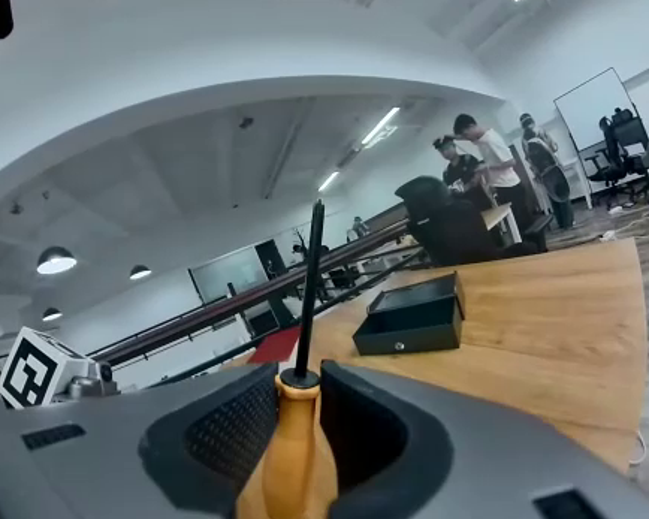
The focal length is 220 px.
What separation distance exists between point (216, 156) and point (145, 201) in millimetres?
1628

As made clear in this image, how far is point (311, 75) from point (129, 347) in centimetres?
185.9

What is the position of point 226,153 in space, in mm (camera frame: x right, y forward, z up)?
(-1685, 3466, 1854)

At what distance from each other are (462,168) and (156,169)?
4.290 meters

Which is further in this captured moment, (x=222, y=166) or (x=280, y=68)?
(x=222, y=166)

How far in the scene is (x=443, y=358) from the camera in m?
0.393

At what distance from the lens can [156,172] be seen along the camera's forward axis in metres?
2.916

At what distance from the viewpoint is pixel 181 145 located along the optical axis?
106.94 inches

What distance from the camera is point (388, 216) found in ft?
18.009

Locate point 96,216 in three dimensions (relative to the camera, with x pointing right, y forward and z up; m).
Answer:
(-4.028, 2.827, 0.746)

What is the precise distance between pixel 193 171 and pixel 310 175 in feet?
9.888

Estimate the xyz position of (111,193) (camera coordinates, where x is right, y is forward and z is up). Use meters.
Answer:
(-3.405, 2.639, 1.045)

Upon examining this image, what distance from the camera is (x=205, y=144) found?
2974mm

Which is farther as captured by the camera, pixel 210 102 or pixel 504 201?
pixel 504 201

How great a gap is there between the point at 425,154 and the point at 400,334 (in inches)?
195.95

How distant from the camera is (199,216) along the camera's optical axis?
4914 millimetres

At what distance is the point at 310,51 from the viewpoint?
1.281 m

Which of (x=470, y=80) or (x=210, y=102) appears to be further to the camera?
(x=470, y=80)

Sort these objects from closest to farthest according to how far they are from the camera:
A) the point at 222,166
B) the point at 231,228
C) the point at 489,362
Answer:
the point at 489,362 → the point at 222,166 → the point at 231,228

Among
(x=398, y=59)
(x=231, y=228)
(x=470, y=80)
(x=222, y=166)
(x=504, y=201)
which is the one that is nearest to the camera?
(x=398, y=59)

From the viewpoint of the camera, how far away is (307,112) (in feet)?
11.175

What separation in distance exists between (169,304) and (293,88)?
529.9cm

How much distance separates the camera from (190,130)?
2558 millimetres
